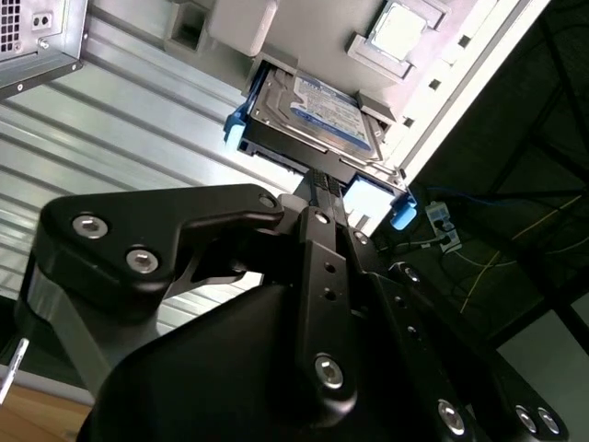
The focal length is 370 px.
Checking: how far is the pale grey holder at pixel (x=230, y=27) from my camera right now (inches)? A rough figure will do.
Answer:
7 in.
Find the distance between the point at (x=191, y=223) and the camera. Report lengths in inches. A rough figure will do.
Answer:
4 in.
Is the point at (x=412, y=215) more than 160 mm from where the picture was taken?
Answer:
Yep.
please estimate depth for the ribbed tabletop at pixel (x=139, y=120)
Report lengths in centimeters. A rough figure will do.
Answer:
36 cm.
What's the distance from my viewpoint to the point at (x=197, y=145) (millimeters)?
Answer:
371 mm.
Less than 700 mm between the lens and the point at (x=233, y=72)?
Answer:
Yep.
